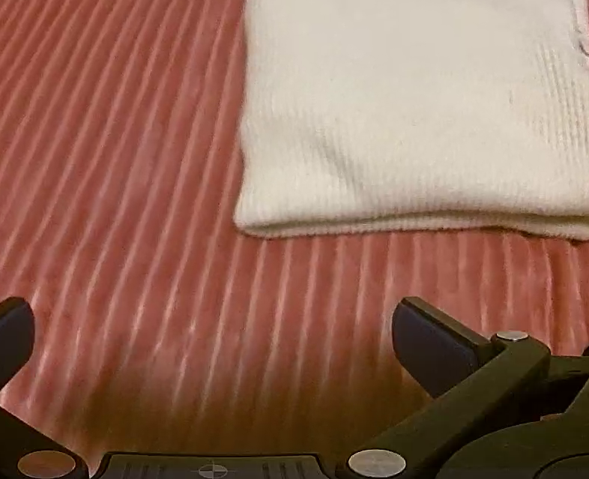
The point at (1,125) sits 28.1cm from the camera.
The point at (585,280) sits 25.9cm from the camera.
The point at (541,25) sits 26.7cm from the camera.
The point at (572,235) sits 25.9cm from the camera.
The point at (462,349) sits 11.2cm from the camera.
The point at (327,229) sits 25.9cm from the camera.
